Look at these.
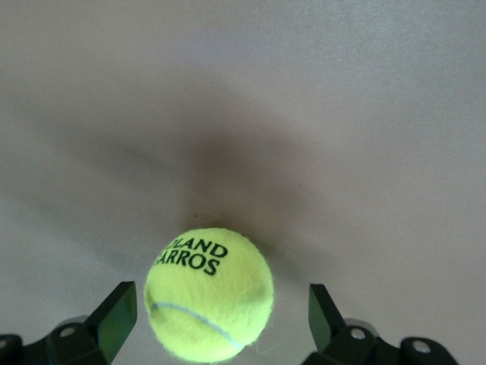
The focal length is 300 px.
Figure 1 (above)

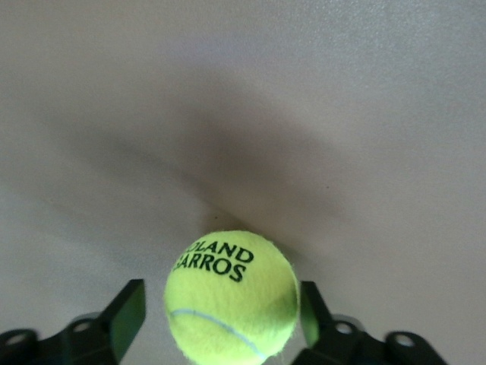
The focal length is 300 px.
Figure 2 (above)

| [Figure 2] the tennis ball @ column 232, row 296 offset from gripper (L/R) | right 0.005 meters |
